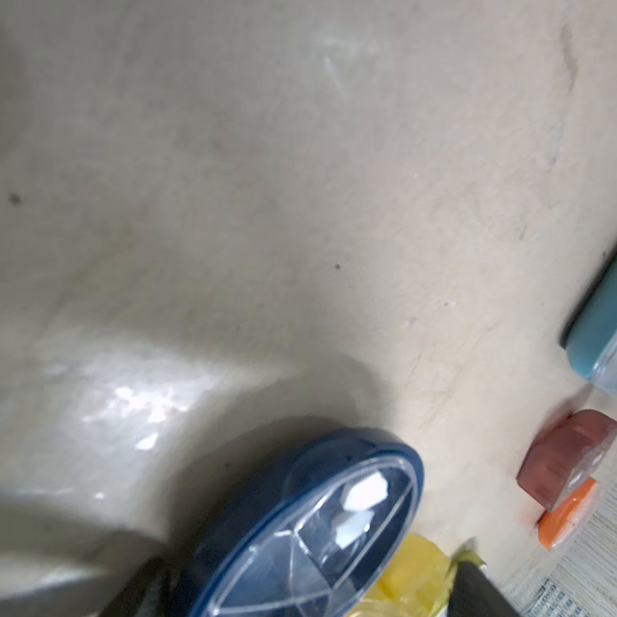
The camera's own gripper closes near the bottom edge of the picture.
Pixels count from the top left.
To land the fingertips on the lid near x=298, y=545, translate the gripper 4 mm to the left, 2 mm up and 7 mm forward.
